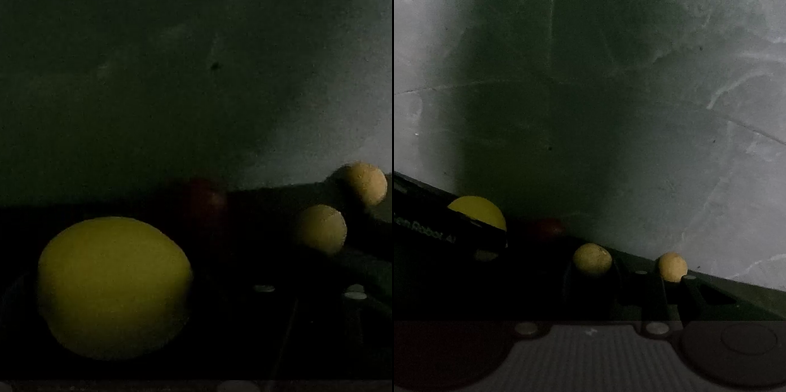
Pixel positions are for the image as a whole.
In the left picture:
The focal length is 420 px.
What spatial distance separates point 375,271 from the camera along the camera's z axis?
0.224 meters

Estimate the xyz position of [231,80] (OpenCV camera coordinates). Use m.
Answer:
(0.015, -0.045, 0.162)

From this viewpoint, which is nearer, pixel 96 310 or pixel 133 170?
pixel 96 310

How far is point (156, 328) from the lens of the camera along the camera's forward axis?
11.2cm

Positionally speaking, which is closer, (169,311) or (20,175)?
(169,311)

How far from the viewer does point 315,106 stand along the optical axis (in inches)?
7.50

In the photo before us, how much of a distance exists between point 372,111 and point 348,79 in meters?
0.036

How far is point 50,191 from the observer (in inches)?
7.40

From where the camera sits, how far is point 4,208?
7.43 inches

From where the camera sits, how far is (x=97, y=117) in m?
0.158

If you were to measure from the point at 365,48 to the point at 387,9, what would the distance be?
0.85 inches

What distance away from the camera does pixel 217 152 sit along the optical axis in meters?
0.200

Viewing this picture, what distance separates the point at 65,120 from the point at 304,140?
0.121 m

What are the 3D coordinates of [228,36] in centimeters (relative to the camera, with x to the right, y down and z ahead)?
(1.3, -5.6, 14.3)

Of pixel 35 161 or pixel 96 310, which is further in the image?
pixel 35 161

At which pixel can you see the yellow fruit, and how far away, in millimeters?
(114, 286), 109 millimeters

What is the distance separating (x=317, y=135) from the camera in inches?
8.26

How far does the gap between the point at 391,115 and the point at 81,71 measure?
0.167m
